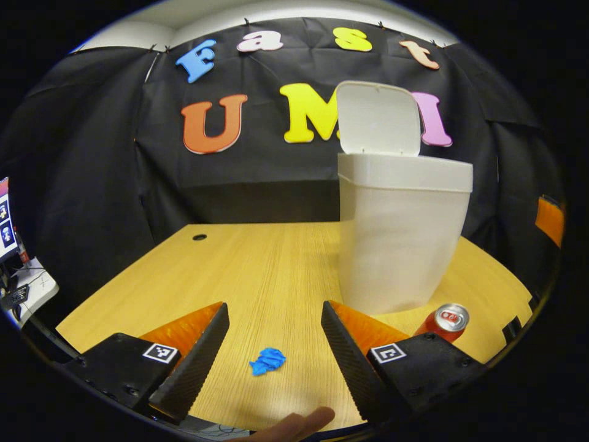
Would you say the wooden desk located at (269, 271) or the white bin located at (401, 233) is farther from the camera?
wooden desk
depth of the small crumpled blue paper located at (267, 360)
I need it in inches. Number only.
7.6
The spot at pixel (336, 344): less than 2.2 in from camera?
Nope
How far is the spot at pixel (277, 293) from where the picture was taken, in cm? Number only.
34.2
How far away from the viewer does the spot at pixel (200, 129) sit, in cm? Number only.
65.0
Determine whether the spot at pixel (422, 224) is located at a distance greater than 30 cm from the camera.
Nope
